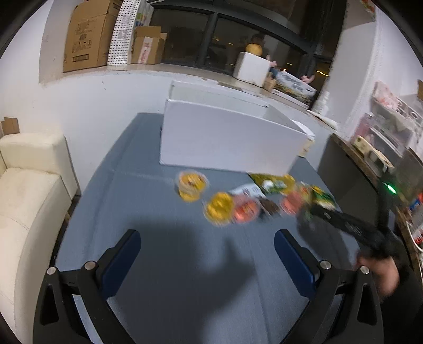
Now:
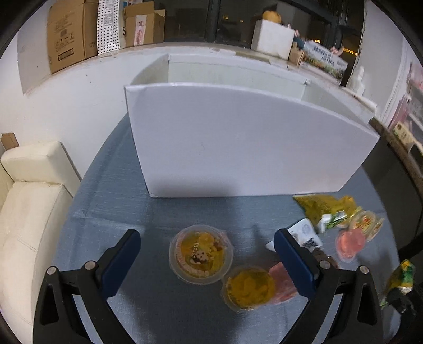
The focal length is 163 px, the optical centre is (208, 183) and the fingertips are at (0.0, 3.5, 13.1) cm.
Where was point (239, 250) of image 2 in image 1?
[213, 186]
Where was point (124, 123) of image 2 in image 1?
[137, 122]
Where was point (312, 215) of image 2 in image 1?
[258, 181]
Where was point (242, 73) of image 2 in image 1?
[220, 98]
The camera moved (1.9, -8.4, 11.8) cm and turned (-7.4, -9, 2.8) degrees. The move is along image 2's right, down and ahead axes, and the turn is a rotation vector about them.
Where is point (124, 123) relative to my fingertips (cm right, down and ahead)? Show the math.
In image 1: (137, 122)
Lens distortion: noticeable, but triangulation still works here
Without the rotation = (137, 122) rotated by (7.4, 9, -2.8) degrees = (159, 104)
Disparity in x = 159 − 124 = 35 px
Pixels from centre = 159 − 208 = -49 px
Depth = (focal length × move right − pixels from centre × move ahead) / disparity = (163 × 1.9 − (-49) × 11.8) / 35 = (309.7 − (-578.2)) / 35 = 887.9 / 35 = 25.4 cm
Right of the camera ≈ -15.3 cm
Down from the camera ≈ -10.8 cm
From the fingertips = (right, down, depth) − fingertips = (-15.3, -10.8, 25.4) − (0.0, 3.5, 13.1) = (-15.3, -14.3, 12.3) cm
Between the fingers? no
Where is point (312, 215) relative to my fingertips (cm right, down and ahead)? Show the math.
In image 1: (258, 181)
Lens distortion: too large to triangulate
Depth by eye ≈ 16.6 cm
Right of the camera ≈ 12.6 cm
Down from the camera ≈ 3.9 cm
From the fingertips = (right, down, depth) − fingertips = (12.6, 3.9, 16.6) − (0.0, 3.5, 13.1) = (12.6, 0.4, 3.5) cm
Between the fingers? no
